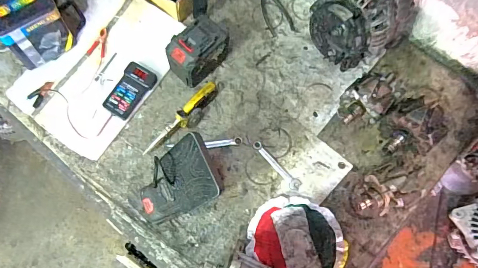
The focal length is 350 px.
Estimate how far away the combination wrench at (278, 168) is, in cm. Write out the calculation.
Opposite edges: (253, 144), (298, 189)
Actual size across the view ≈ 13.3 cm
Size in pixels = √((298 - 253)² + (189 - 144)²) = 64 px
Distance from the camera = focal length × actual size / size in pixels = 350 × 13.3 / 64 = 72.7 cm
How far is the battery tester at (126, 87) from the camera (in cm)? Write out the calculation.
Opposite edges: (146, 68), (114, 115)
Actual size across the view ≈ 12.1 cm
Size in pixels = √((146 - 114)² + (115 - 68)²) = 57 px
Distance from the camera = focal length × actual size / size in pixels = 350 × 12.1 / 57 = 74.3 cm
